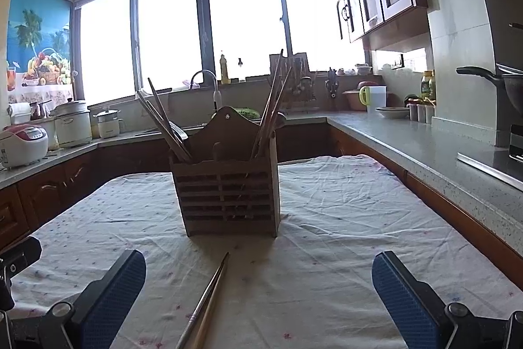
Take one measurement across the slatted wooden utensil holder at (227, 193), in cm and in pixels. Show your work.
Actual size ≈ 19.3 cm
Edge pixels: (221, 109), (228, 233)
Size in pixels = √((228 - 221)² + (233 - 109)²) = 124 px
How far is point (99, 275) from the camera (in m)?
0.309
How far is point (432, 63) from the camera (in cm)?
110.4
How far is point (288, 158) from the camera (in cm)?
150.9
